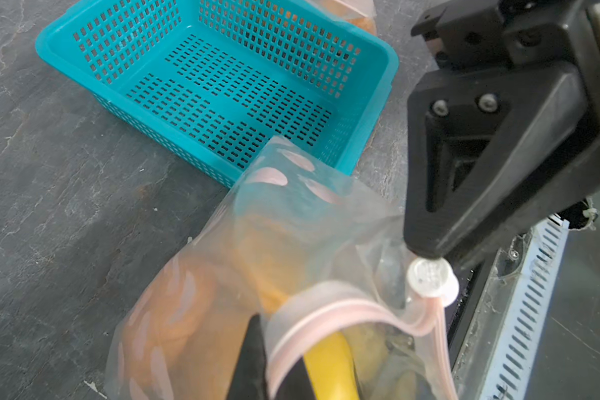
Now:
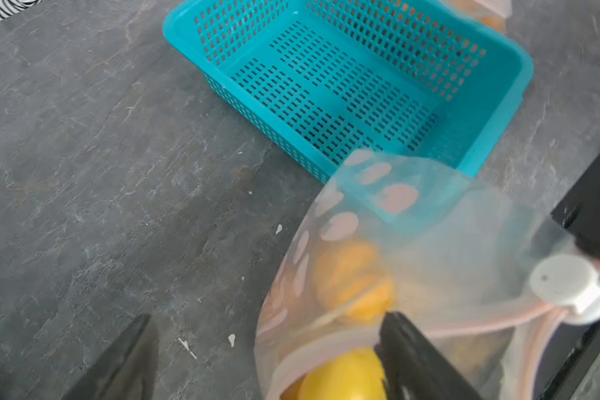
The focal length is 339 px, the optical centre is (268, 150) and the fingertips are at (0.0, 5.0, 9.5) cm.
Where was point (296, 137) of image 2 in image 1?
[197, 148]
